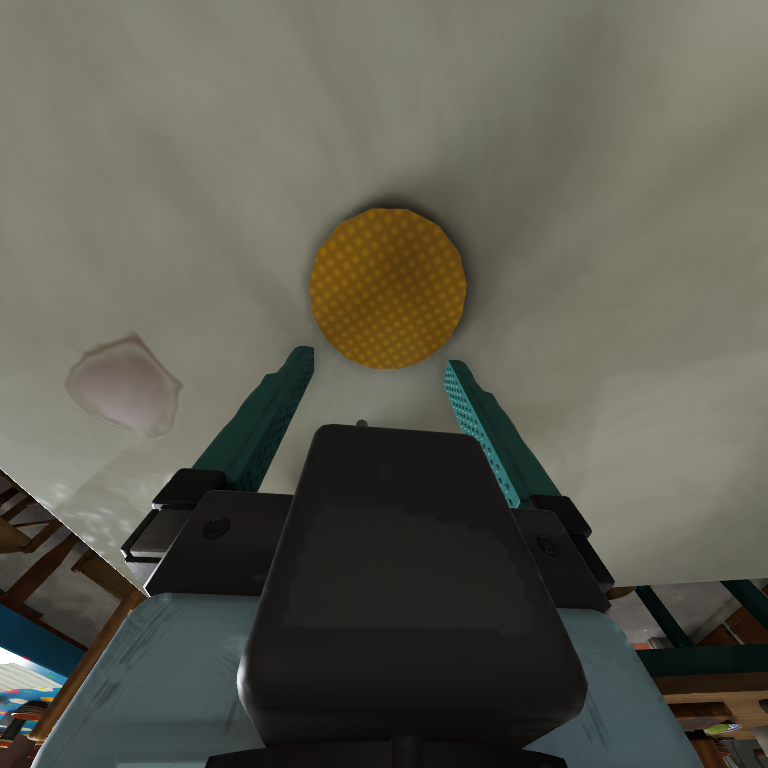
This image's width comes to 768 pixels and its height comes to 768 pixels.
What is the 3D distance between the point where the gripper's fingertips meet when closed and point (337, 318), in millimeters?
38

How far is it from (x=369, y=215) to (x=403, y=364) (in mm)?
85

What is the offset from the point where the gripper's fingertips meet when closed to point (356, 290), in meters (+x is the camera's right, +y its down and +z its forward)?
(-0.013, -0.041, -0.015)

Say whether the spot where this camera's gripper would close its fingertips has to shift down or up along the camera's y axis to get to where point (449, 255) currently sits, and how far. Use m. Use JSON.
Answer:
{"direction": "up", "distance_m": 0.057}

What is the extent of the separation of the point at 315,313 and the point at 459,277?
8.4cm

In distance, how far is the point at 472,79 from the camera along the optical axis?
0.379ft

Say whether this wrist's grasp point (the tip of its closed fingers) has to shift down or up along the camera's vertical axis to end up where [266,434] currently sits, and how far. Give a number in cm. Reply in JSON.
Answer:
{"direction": "down", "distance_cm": 2.9}

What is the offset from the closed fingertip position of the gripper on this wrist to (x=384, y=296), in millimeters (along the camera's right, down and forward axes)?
(2, -39, -13)

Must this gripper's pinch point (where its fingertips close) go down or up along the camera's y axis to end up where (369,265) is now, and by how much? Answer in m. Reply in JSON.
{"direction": "up", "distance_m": 0.053}

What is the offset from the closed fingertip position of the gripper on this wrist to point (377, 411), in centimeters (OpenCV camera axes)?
(-0.3, 3.2, 3.3)

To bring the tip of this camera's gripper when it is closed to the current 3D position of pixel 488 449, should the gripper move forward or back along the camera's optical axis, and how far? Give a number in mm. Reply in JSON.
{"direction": "back", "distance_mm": 67}

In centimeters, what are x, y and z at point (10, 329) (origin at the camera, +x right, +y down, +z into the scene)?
(-23.2, -3.4, 16.9)

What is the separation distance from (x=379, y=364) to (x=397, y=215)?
0.083 meters

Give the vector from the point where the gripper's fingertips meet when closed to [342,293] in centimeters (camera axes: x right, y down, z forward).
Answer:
(-2.1, -4.0, -1.4)

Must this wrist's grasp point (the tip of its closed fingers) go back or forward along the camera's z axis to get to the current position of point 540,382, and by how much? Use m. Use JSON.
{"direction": "forward", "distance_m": 0.022}

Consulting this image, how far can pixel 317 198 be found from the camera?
13.6cm

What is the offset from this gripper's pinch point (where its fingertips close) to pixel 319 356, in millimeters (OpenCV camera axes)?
(-40, -7, 11)

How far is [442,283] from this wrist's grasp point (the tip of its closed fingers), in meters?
0.059

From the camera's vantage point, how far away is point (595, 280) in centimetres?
15.6

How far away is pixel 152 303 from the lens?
0.529ft
